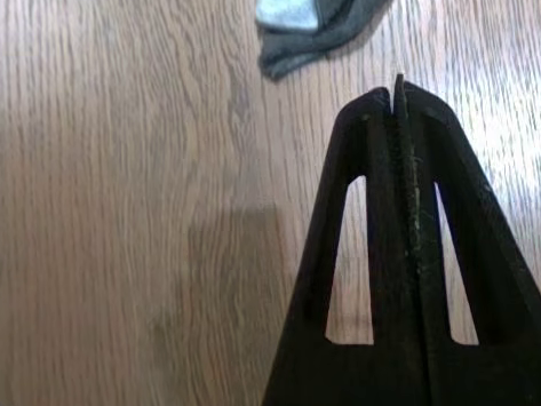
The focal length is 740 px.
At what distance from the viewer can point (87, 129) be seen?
0.645 meters

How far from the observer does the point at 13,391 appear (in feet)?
2.167

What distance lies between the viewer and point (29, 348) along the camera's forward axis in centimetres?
65.7

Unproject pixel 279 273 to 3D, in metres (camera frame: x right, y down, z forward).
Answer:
(0.007, 0.057, 0.628)

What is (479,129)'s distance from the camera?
0.598 m

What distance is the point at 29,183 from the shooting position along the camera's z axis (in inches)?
25.73

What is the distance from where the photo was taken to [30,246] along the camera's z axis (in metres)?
0.655

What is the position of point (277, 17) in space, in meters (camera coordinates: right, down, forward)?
(0.004, -0.153, 0.594)

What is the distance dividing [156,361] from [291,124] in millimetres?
230

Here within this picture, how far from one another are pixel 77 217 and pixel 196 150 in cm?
11.7

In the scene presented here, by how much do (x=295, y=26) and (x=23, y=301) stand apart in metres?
0.329

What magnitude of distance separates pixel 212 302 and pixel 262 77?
194 millimetres

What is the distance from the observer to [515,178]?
59.8 centimetres

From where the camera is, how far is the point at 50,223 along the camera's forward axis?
65.2 centimetres

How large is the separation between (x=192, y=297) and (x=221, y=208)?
0.078 metres

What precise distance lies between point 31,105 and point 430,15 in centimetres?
35.2

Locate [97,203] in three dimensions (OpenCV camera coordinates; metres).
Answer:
(-0.148, -0.003, 0.645)

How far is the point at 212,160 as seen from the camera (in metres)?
0.631
